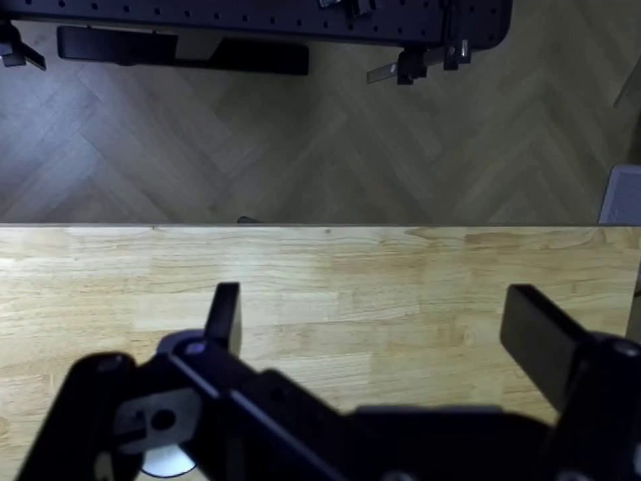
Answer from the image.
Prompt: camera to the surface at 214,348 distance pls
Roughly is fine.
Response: 11 cm

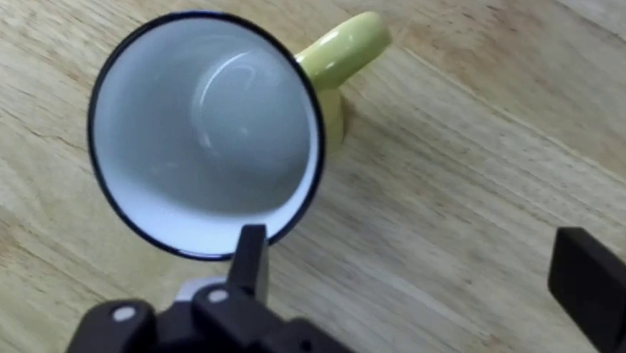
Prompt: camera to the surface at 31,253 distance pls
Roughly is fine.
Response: 33 cm

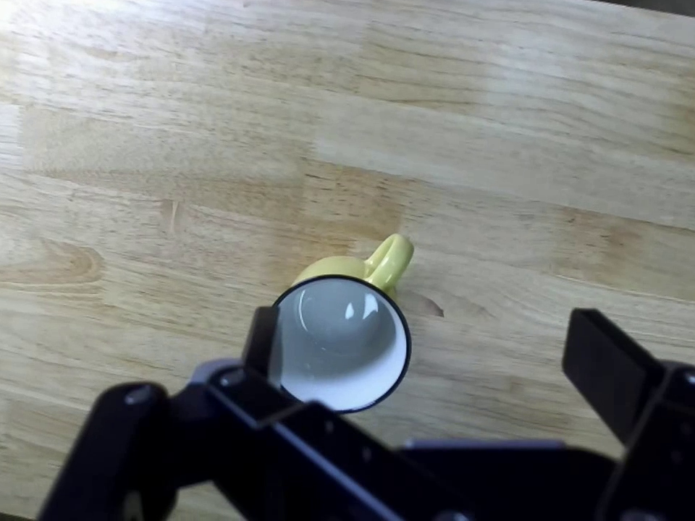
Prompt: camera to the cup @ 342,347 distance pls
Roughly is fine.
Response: 43 cm

